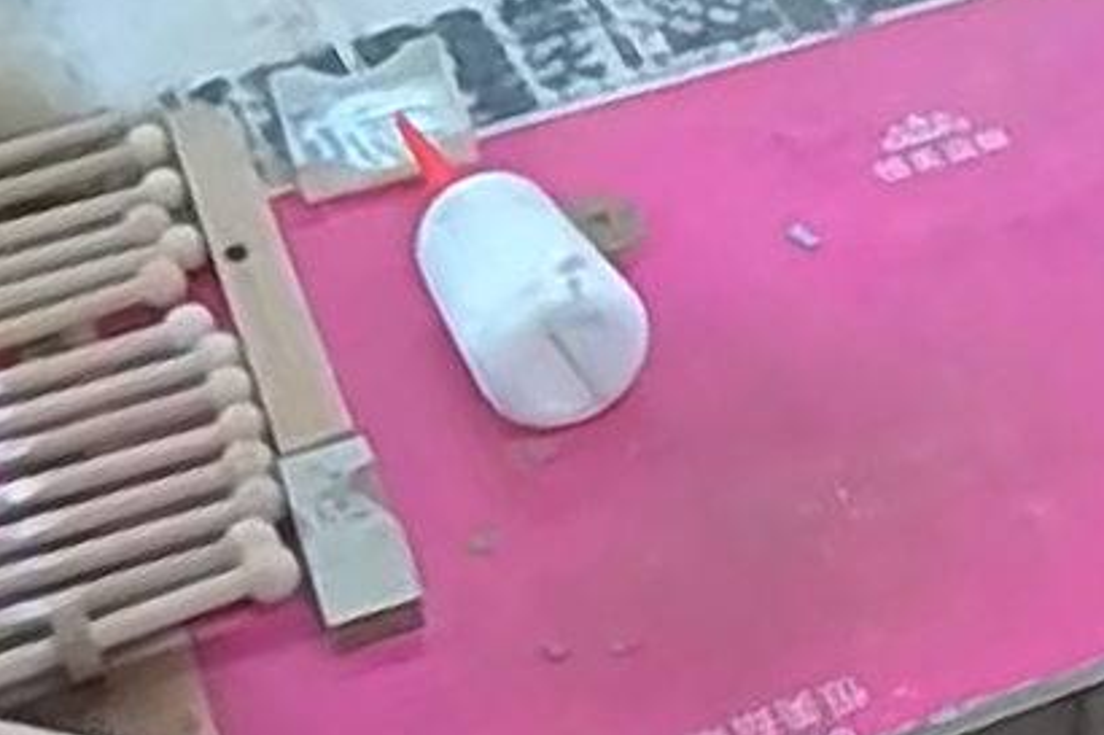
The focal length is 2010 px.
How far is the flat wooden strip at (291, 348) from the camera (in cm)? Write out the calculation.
Edges: (217, 108), (380, 635)
True size ≈ 20.7 cm
Size in the image = √((380 − 217)² + (635 − 108)²) = 552 px
Distance = focal length × true size ÷ size in the image = 2010 × 20.7 ÷ 552 = 75.4 cm
